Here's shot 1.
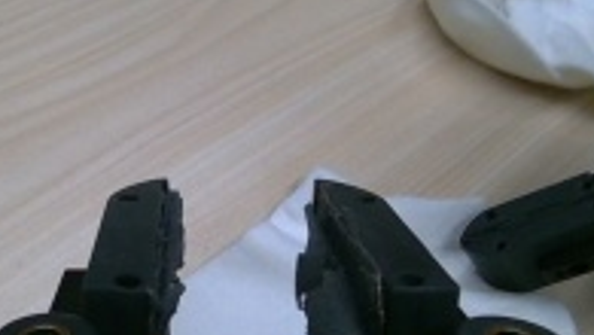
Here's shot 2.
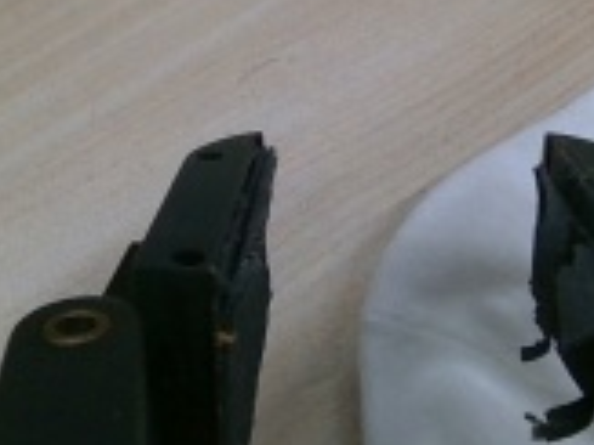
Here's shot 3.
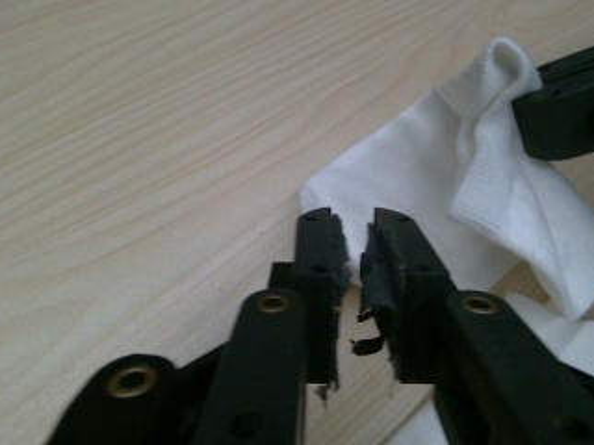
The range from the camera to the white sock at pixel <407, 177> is 0.179 meters.
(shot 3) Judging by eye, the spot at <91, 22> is 0.236 meters from the camera.
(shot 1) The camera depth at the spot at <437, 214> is 0.235 meters.
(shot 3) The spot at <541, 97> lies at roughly 0.115 meters from the camera.
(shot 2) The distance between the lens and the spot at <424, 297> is 0.131 meters.
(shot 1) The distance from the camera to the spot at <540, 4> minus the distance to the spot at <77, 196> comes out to 0.099 meters.
